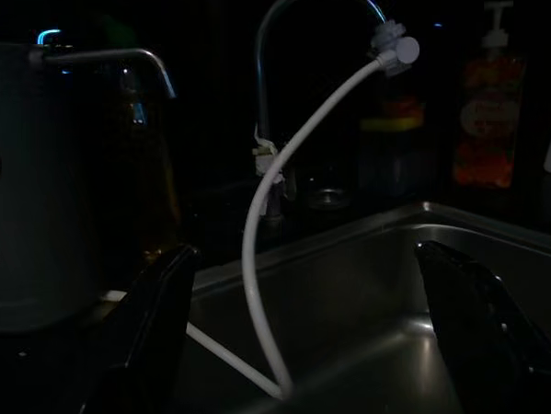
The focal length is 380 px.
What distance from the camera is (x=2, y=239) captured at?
0.300 m

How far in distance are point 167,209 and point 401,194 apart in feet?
1.204

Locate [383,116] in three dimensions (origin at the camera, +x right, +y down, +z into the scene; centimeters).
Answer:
(16.5, -13.9, 57.2)

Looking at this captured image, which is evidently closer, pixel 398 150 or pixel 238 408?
pixel 238 408

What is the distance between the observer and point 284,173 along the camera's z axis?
467 millimetres

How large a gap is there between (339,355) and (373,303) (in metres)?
0.089

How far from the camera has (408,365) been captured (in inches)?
20.86

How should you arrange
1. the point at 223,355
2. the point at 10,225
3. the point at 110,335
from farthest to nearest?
the point at 223,355 > the point at 10,225 > the point at 110,335

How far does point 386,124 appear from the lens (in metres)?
0.565

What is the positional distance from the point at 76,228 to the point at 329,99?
275 millimetres

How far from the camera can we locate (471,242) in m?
0.517

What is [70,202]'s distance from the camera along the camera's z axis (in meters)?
0.327

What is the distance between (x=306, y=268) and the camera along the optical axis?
1.575 ft

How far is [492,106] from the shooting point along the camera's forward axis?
540 millimetres

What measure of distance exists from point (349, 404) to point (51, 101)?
47.0cm

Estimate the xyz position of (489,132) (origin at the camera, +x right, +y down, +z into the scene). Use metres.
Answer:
(0.319, -0.110, 0.551)

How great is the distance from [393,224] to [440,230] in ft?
0.221

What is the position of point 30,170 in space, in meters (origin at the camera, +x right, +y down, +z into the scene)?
(-0.191, -0.029, 0.297)

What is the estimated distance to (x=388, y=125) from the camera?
0.565 meters

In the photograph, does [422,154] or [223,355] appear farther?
[422,154]

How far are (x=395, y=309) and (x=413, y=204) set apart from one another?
0.163 metres

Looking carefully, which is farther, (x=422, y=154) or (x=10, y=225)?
(x=422, y=154)

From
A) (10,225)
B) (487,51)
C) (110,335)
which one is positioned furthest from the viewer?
(487,51)
